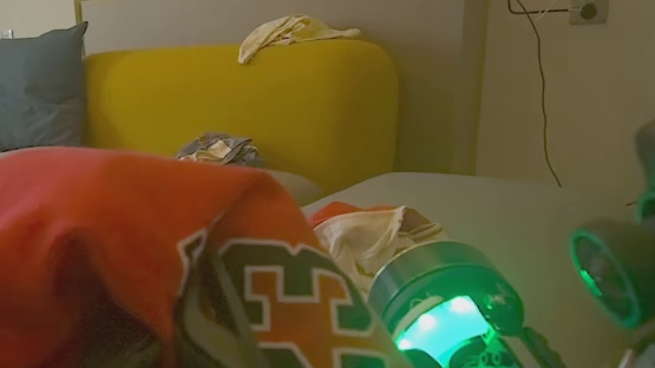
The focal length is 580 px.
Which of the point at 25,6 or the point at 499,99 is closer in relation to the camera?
the point at 499,99

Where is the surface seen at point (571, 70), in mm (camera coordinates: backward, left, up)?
(-1640, -603, 290)

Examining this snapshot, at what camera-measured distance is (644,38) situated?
1.56 metres

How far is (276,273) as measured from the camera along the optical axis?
0.436 feet

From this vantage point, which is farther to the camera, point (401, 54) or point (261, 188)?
point (401, 54)

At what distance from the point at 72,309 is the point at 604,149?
1703mm

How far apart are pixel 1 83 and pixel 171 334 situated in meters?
1.99

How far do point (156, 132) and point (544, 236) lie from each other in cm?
108.9

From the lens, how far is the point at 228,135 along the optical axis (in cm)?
140.1

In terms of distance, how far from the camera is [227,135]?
55.33 inches

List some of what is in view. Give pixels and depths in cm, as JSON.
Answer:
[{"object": "yellow sofa", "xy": [237, 92], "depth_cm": 150.8}]

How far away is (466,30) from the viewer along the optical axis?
1.55 metres

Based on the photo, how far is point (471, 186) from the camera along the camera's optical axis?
3.963ft

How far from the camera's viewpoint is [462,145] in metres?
1.62

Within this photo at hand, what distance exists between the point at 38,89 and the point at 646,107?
1.67 metres

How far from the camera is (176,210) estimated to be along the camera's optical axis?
0.379 ft

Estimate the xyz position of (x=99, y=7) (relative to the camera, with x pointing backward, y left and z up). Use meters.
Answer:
(-1.958, 0.809, 0.641)
